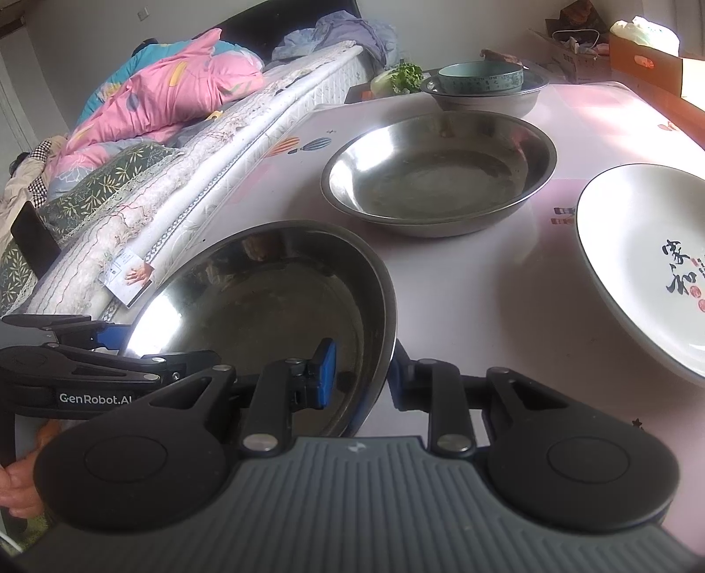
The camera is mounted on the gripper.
The spot at column 205, row 91 is at a depth of 751 millimeters.
The vector from the spot at column 268, row 208 to the spot at column 479, row 106 has a length of 274 millimeters.
The z-distance from the camera to the spot at column 479, row 106 is 340 millimeters.
Of the spot at column 164, row 133 and the spot at column 268, row 208, the one in front from the camera's view is the spot at column 268, row 208.
The spot at column 391, row 86 appears at a camera distance of 617 millimeters.
Judging by eye, the spot at column 540, row 187 is 195 millimeters from the camera.
The camera sees the spot at column 573, row 137 at a depth of 299 millimeters.
A string stretched from the spot at column 573, row 137 to the spot at column 391, row 86 would measure 433 millimeters.
